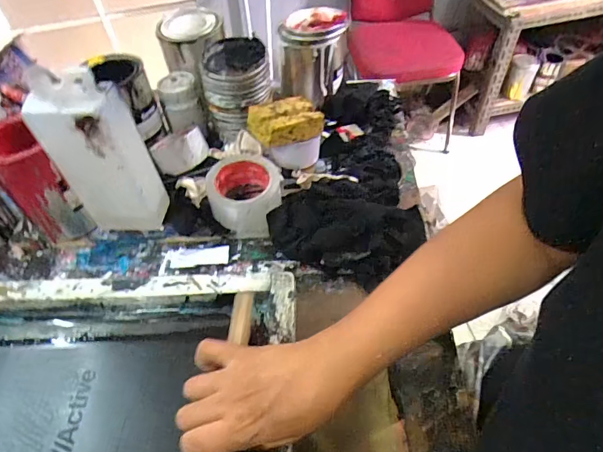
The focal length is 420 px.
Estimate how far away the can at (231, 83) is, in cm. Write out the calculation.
Opposite edges: (233, 36), (233, 141)
True size ≈ 16.7 cm
Size in the image = 141 − 36 = 105 px
Distance = focal length × true size ÷ size in the image = 420 × 16.7 ÷ 105 = 66.8 cm
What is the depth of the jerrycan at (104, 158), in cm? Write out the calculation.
Opposite edges: (35, 65), (151, 231)
True size ≈ 26.2 cm
Size in the image = √((151 − 35)² + (231 − 65)²) = 203 px
Distance = focal length × true size ÷ size in the image = 420 × 26.2 ÷ 203 = 54.2 cm
